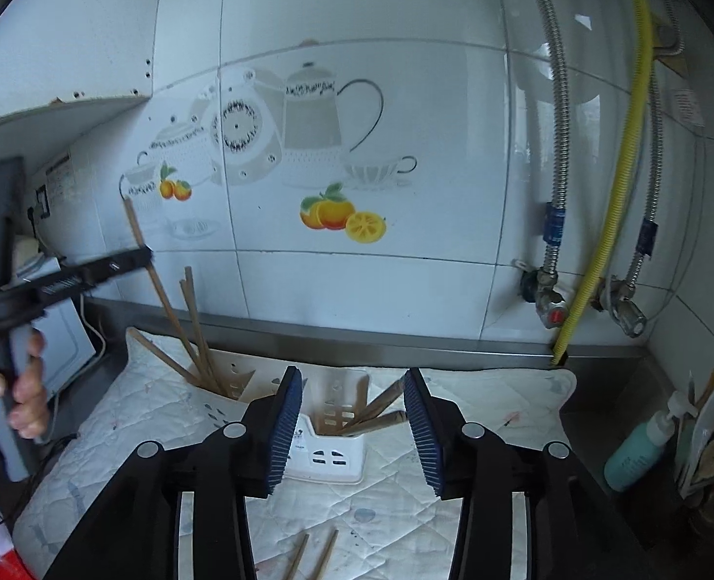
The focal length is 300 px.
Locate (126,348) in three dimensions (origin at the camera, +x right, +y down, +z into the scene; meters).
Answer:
(-0.516, 0.127, 0.516)

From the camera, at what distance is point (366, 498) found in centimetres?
28.7

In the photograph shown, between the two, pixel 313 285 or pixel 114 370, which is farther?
pixel 114 370

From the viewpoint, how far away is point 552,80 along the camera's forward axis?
0.689ft

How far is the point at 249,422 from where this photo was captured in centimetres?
8.5

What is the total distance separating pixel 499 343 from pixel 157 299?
561 millimetres

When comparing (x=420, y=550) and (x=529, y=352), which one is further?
(x=529, y=352)

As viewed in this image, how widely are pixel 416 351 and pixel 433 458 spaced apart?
299mm

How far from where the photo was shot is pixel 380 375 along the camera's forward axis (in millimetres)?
384

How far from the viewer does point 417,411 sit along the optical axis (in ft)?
0.33

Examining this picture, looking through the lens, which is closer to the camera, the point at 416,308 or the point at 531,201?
the point at 531,201

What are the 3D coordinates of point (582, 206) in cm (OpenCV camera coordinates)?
(26.3, -9.9, 26.6)

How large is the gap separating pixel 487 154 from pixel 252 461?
12.70 inches

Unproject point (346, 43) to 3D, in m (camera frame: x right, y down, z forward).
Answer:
(-0.009, -0.262, 0.238)

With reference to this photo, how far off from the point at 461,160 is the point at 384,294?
0.603 feet

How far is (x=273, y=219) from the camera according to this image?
0.35 meters

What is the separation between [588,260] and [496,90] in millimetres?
227

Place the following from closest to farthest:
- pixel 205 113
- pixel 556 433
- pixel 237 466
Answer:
pixel 237 466
pixel 205 113
pixel 556 433

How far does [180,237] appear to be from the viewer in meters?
0.39

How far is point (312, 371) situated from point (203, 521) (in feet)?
0.85

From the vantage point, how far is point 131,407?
1.233ft

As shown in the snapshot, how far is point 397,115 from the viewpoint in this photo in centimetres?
27.0

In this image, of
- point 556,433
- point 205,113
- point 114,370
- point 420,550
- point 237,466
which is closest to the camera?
point 237,466
